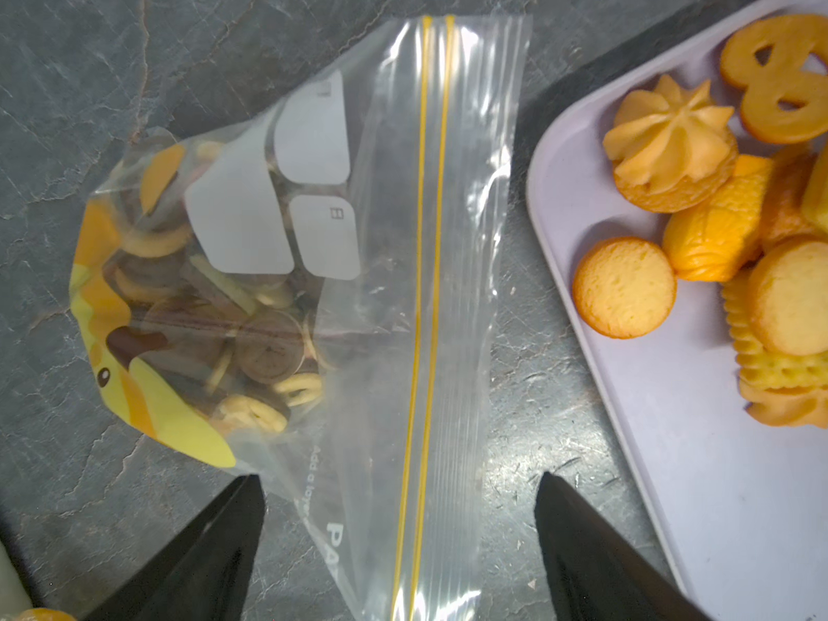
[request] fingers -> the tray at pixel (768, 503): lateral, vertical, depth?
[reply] Right by 18.1 centimeters, down by 7.1 centimeters and forward by 4.6 centimeters.
